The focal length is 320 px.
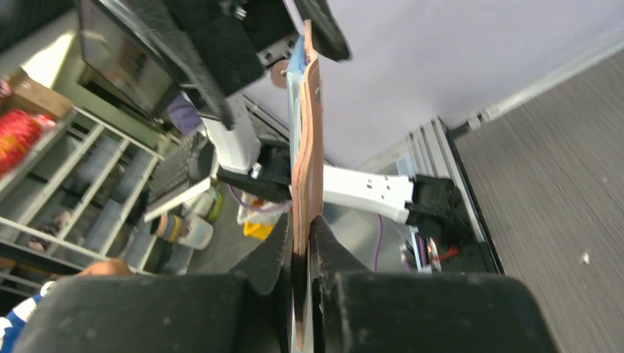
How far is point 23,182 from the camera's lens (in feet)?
10.56

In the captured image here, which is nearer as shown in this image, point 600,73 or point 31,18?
point 600,73

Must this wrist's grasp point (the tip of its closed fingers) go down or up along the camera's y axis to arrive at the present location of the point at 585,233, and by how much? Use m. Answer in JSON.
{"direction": "down", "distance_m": 0.054}

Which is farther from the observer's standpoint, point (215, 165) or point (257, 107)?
point (257, 107)

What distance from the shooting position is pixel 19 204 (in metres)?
3.12

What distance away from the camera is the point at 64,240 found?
3129 millimetres

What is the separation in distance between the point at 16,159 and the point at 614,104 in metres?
4.13

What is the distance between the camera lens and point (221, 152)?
0.49m

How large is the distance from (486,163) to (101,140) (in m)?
4.30

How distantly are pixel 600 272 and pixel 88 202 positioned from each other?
4095 mm

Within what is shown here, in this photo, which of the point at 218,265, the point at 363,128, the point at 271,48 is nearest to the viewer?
the point at 271,48

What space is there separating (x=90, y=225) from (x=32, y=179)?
0.74 meters

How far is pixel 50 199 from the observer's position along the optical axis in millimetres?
3281

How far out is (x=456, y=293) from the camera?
0.03m

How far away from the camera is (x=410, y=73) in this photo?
26.65 inches

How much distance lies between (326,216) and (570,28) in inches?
25.69

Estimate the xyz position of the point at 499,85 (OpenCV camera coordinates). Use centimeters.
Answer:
(41.5, -20.6, 68.4)

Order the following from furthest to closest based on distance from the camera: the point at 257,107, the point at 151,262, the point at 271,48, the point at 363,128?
the point at 151,262
the point at 363,128
the point at 257,107
the point at 271,48

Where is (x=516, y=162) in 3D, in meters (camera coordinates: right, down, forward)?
(0.365, -0.032, 0.554)

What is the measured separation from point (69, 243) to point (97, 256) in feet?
1.00

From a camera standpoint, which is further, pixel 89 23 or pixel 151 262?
pixel 151 262

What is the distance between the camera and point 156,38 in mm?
189

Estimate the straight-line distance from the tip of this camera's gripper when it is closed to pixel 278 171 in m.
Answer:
0.37

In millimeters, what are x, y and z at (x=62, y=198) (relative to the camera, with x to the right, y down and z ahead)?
(-2620, 197, 3364)

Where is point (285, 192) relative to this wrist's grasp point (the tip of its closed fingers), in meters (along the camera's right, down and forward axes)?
(-0.033, 0.001, 0.368)

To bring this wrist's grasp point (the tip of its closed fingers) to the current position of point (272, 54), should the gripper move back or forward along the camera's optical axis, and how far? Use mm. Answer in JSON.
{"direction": "forward", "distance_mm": 92}

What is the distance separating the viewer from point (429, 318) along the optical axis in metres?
0.03
